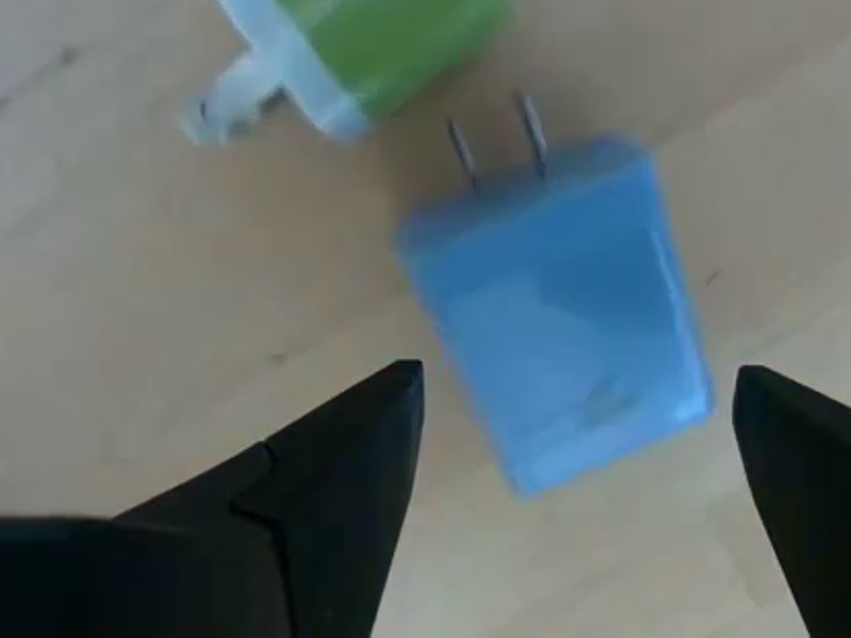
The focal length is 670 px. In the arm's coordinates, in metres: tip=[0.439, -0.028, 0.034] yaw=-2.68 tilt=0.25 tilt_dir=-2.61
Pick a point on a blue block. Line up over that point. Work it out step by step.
Blue block: pixel (542, 265)
Where the gripper would land: (559, 367)
Offset right in the picture ~ -0.004 m
Offset up in the picture ~ 0.020 m
Picture right, in the arm's axes = (cos(yaw), sin(yaw)) = (cos(-2.68), sin(-2.68)) = (-0.895, -0.445)
Picture up, in the arm's axes = (-sin(yaw), cos(yaw)) = (0.445, -0.895)
Move = offset right * picture right + offset up * picture up = -0.004 * (-0.895, -0.445) + 0.020 * (0.445, -0.895) = (0.012, -0.016) m
Goal = tip + move = (0.439, -0.028) + (0.012, -0.016) = (0.451, -0.044) m
Length of the move = sqrt(0.012**2 + (-0.016)**2) = 0.02000 m
Lined up before the move (within 0.02 m)? 0.02000 >= 0.02, so no
